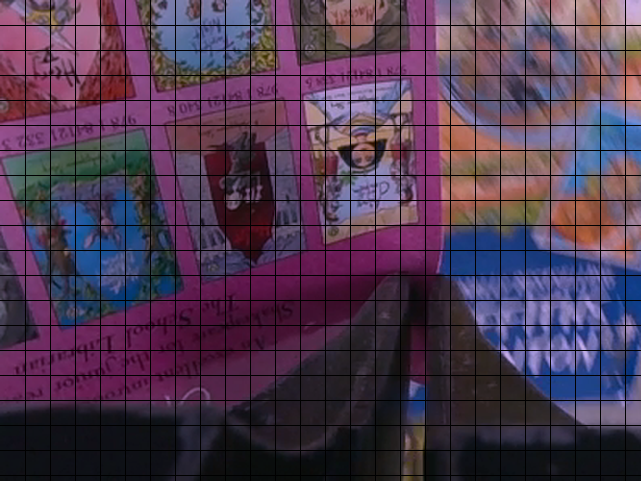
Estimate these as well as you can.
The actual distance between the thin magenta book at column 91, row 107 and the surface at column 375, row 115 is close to 5 centimetres.
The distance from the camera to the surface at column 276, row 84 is 12 centimetres.
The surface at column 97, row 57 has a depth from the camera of 11 centimetres.
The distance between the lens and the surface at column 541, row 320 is 17 centimetres.
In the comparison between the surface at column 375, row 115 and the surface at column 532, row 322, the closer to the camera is the surface at column 375, row 115.
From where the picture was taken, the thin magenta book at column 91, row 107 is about 12 centimetres away.
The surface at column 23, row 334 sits 12 centimetres from the camera.
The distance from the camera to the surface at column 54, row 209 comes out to 12 centimetres.
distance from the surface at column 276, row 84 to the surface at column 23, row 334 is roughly 6 centimetres
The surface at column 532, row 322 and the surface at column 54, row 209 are 11 centimetres apart.
